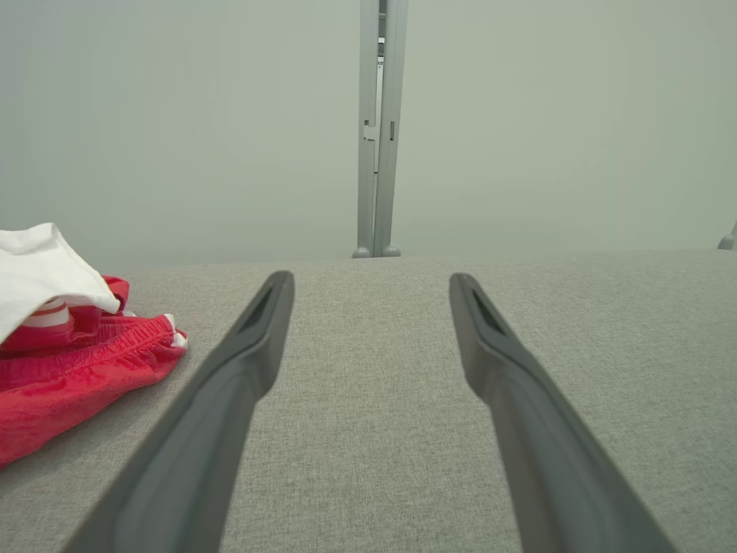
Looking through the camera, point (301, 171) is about 0.715 m away.
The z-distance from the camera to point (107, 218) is 0.691 m.
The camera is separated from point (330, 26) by 0.608 m.
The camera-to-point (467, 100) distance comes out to 0.705 m.
